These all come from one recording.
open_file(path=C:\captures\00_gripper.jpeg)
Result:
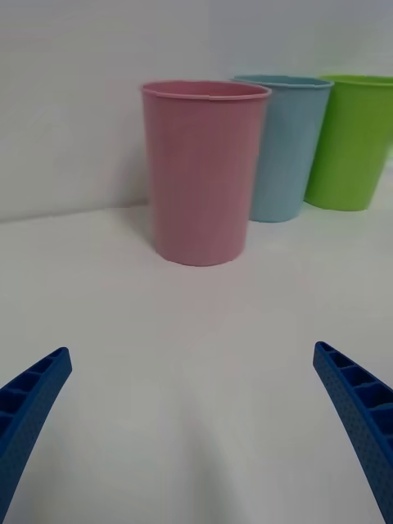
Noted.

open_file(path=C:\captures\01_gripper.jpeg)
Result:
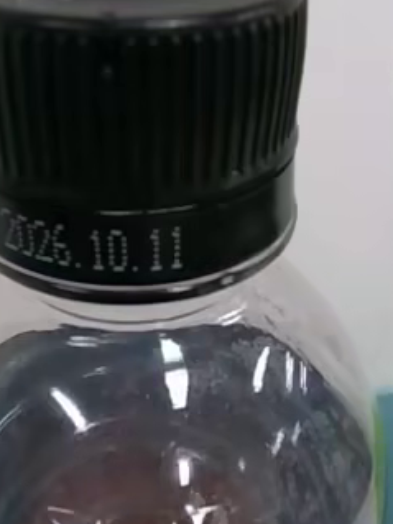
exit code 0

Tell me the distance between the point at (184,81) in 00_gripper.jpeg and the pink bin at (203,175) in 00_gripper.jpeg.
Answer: The Euclidean distance from the point at (184,81) in 00_gripper.jpeg to the pink bin at (203,175) in 00_gripper.jpeg measures 168 millimeters.
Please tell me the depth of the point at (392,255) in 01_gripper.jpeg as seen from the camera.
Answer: The distance from the camera to the point at (392,255) in 01_gripper.jpeg is 335 millimeters.
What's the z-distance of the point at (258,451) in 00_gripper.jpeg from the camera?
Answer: The estimated depth of the point at (258,451) in 00_gripper.jpeg from the camera is 245 millimeters.
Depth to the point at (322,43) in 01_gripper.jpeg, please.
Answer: The distance from the camera to the point at (322,43) in 01_gripper.jpeg is 272 millimeters.
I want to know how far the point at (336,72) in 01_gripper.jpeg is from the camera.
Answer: The point at (336,72) in 01_gripper.jpeg has a depth from the camera of 280 millimeters.
